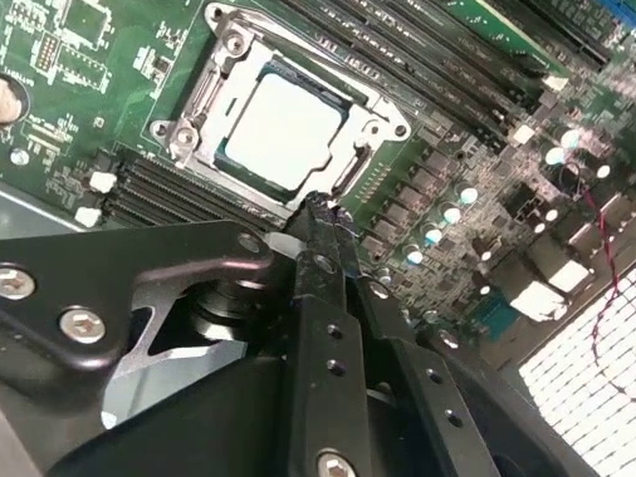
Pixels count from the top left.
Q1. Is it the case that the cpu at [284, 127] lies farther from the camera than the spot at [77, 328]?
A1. yes

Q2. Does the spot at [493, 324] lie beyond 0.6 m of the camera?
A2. no

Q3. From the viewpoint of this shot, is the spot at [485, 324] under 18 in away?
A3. yes

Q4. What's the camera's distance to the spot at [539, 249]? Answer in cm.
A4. roughly 25.9 cm

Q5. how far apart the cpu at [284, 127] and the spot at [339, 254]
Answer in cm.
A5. roughly 10.2 cm

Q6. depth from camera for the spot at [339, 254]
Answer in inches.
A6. roughly 5.3 in

